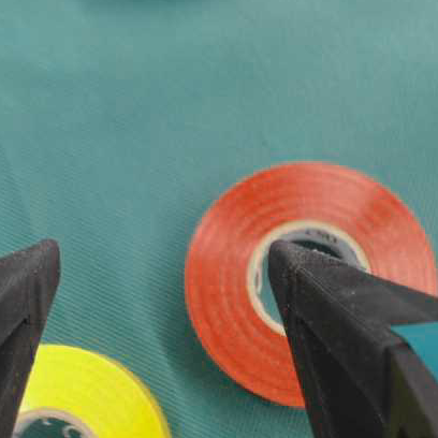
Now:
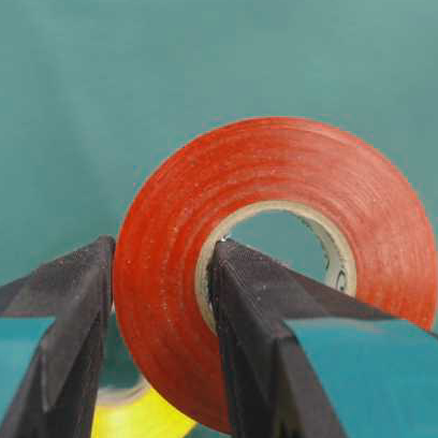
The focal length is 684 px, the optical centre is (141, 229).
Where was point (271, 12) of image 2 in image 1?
[227, 66]
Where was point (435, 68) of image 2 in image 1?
[412, 120]
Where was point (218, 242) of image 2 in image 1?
moved
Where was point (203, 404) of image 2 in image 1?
moved
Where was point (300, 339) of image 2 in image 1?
on the gripper
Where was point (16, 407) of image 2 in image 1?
on the gripper
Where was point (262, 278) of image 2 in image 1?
on the gripper
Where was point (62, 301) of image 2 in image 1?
on the gripper
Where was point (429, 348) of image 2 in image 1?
on the gripper
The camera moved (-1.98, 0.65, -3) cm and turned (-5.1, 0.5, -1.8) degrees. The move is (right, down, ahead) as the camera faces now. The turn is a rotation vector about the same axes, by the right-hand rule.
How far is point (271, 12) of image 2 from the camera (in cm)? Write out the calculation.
Match in image 1: (227, 66)
Lens distortion: small
With the camera's turn undone = (227, 66) rotated by (5.1, -0.5, 1.8) degrees = (229, 3)
Shift in x = 229 - 271 = -42 px
Pixels from centre = 229 - 141 = 88 px
Depth = (focal length · move right - pixels from centre · move ahead) / shift = (684 · (-1.98) - 88 · (-3)) / (-42) = (-1354.32 - (-264)) / (-42) = -1090.32 / (-42) = 26.0 cm
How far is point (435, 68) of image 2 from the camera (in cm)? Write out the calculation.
Match in image 1: (412, 120)
Lens distortion: small
With the camera's turn undone = (412, 120) rotated by (5.1, -0.5, 1.8) degrees = (414, 66)
Shift in x = 414 - 435 = -21 px
Pixels from centre = 414 - 141 = 273 px
Depth = (focal length · move right - pixels from centre · move ahead) / shift = (684 · (-1.98) - 273 · (-3)) / (-21) = (-1354.32 - (-819)) / (-21) = -535.32 / (-21) = 25.5 cm
